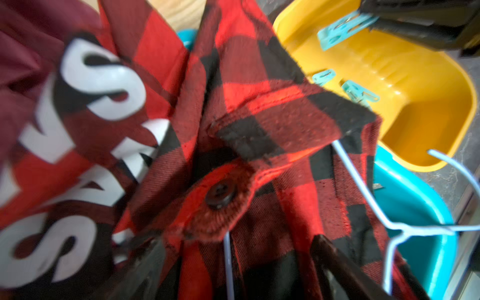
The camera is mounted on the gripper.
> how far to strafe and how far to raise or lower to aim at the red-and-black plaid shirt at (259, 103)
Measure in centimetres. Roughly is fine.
right 1 cm, up 6 cm
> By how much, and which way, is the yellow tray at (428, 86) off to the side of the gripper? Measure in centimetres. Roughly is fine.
right 27 cm
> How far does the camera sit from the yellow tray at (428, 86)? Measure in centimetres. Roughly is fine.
24 cm
